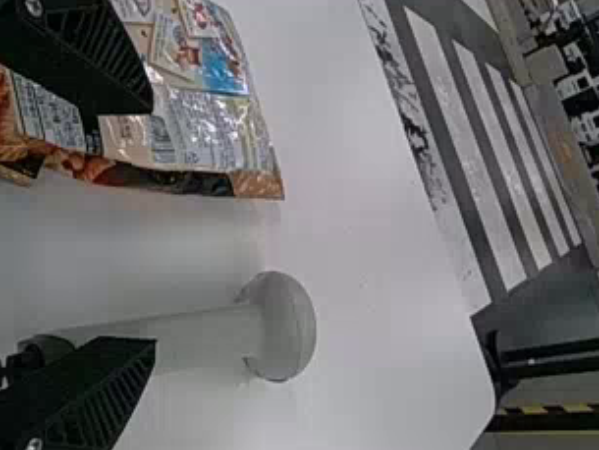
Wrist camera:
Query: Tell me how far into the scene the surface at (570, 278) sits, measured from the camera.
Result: 433.9 centimetres
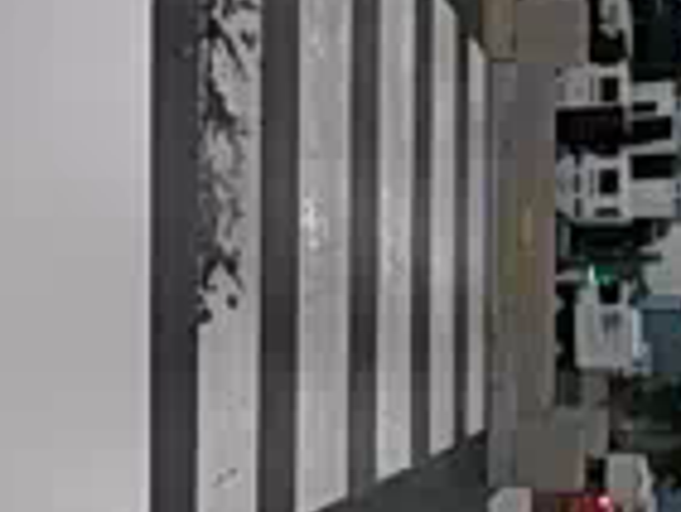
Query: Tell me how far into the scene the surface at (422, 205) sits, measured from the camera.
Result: 494.0 centimetres
